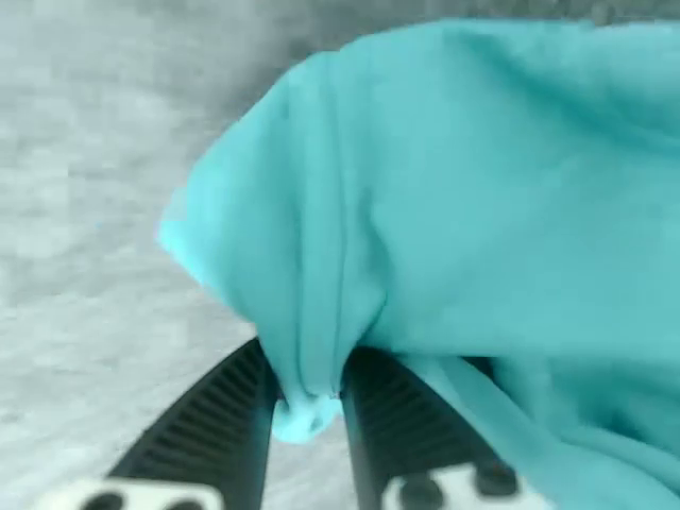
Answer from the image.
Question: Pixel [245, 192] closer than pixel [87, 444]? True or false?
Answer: True

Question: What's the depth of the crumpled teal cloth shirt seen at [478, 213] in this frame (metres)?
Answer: Around 0.126 m

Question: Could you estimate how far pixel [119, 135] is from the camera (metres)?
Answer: Around 0.137 m

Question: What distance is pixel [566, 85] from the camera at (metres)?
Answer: Around 0.114 m

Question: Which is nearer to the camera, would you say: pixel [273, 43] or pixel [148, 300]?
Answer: Pixel [273, 43]

